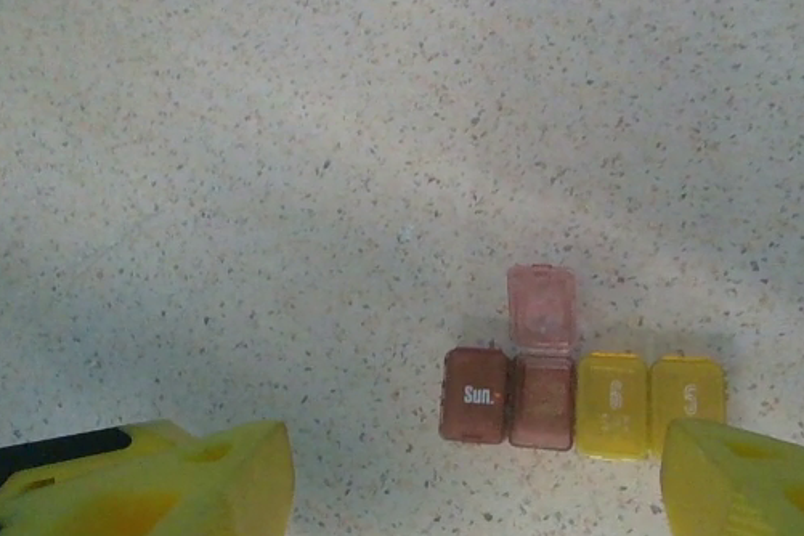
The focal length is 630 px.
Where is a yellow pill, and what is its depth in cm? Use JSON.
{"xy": [612, 427], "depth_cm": 25.0}
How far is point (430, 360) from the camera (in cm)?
30.0
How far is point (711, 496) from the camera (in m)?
0.076
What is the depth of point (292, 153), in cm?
35.5
